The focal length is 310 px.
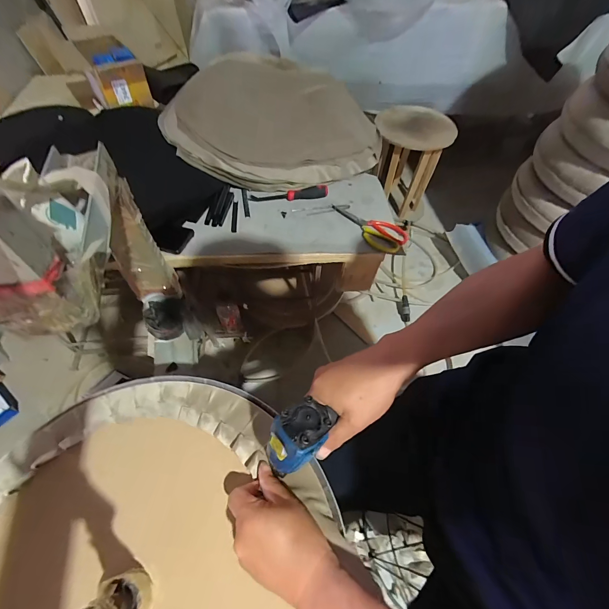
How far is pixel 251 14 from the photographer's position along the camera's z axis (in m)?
1.147

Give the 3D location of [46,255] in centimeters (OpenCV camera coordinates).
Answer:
(-20.9, -3.9, 24.7)

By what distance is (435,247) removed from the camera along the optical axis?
138.8 centimetres

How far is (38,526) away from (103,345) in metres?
0.836

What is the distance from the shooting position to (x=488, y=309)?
0.340 metres

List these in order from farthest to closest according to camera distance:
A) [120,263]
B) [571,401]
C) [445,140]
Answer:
[445,140], [120,263], [571,401]

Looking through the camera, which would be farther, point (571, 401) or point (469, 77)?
point (469, 77)

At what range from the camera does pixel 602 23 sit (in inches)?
44.92

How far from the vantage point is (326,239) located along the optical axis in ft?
2.377

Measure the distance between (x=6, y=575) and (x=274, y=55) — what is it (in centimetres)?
149.5

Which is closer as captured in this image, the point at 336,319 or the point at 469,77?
the point at 336,319

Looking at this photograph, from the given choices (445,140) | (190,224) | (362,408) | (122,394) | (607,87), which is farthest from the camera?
(445,140)

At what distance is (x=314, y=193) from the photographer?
80.6cm

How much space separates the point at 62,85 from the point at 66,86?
0.44 inches

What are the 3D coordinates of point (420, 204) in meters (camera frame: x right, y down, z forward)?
(0.519, -0.449, 1.441)

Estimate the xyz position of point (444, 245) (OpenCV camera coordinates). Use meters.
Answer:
(0.611, -0.255, 1.393)

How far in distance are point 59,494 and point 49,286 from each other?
33.3 centimetres

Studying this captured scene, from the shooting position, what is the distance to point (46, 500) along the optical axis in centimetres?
38.8

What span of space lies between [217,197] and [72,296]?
543 millimetres

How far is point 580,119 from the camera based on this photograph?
84.9 cm

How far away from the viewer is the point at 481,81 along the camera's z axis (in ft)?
4.119

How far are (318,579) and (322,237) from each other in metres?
0.610
